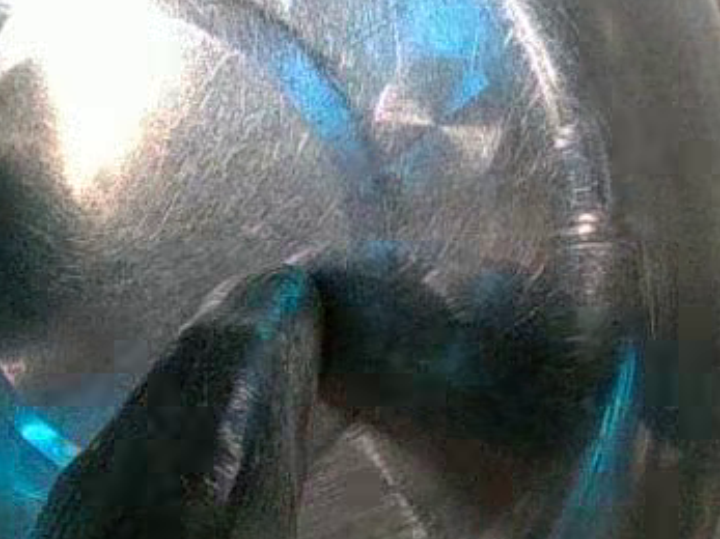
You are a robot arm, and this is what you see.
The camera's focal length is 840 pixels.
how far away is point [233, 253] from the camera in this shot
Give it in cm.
About 11.0 cm
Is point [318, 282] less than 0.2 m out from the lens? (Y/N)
Y
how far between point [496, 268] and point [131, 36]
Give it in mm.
About 60 mm
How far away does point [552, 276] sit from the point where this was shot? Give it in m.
About 0.089 m
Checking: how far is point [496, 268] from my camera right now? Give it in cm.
About 9.3 cm
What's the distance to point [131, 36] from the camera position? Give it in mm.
About 114 mm
